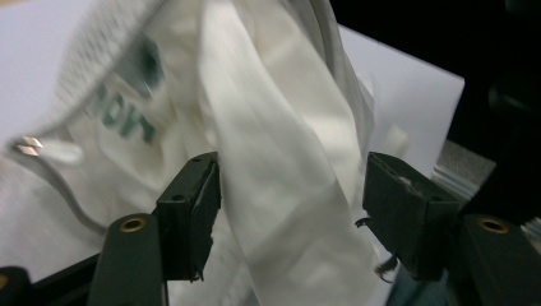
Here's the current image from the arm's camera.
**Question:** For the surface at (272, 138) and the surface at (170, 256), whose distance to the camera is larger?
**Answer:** the surface at (272, 138)

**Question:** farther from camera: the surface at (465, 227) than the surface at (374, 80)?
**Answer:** No.

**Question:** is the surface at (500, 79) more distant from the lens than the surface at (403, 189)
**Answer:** Yes.

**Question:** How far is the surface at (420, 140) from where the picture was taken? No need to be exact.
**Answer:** Roughly 29 cm.

